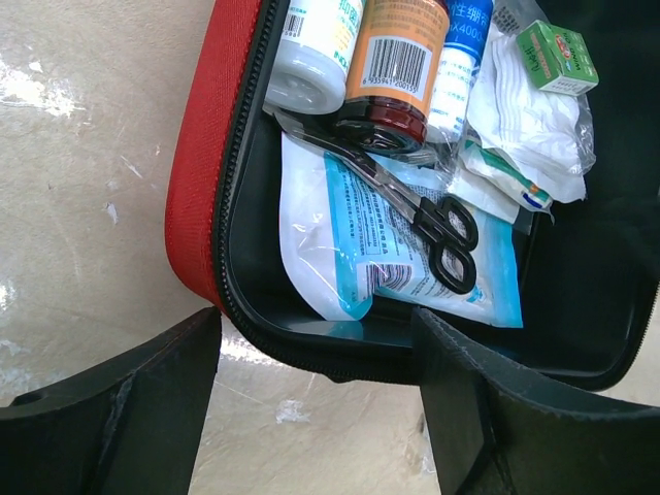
In this image, the depth of the spot at pixel column 429, row 417 is roughly 0.123 meters.
Measured in 3D, the distance from the spot at pixel column 293, row 197 to the spot at pixel column 582, row 237 is 0.195 meters.
Comparing the spot at pixel column 390, row 320 and the spot at pixel column 423, row 60, the smaller distance from the camera belongs to the spot at pixel column 423, row 60.
The straight-line distance between the spot at pixel column 600, row 201 and the spot at pixel column 423, row 60 is 0.164 meters.
Relative to the camera, the spot at pixel column 612, row 154 sits at a depth of 0.259 meters.
From where the picture was taken, the spot at pixel column 293, row 197 is about 0.182 meters away.
